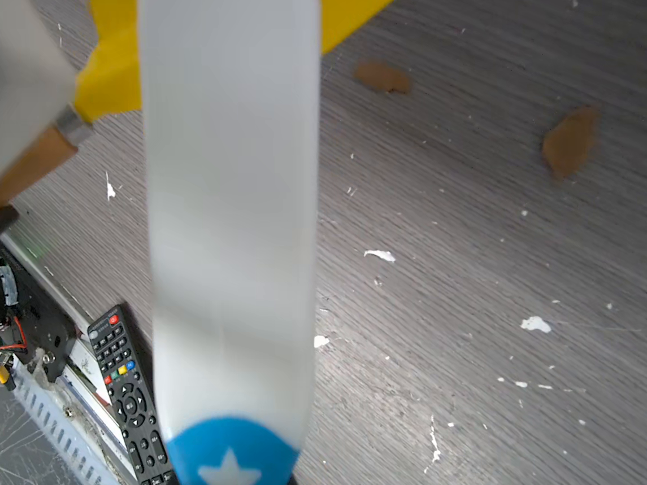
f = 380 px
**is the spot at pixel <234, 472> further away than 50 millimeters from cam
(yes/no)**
Yes

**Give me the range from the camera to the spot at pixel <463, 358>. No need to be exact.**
213 millimeters

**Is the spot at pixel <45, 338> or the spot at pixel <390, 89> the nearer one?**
The spot at pixel <390, 89>

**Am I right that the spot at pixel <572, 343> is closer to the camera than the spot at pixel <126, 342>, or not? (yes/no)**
Yes

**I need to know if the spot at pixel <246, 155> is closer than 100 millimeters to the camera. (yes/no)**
Yes

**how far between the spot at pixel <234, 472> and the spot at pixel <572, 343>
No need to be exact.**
185 millimeters

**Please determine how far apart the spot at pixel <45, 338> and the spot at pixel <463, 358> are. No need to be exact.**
322 millimeters

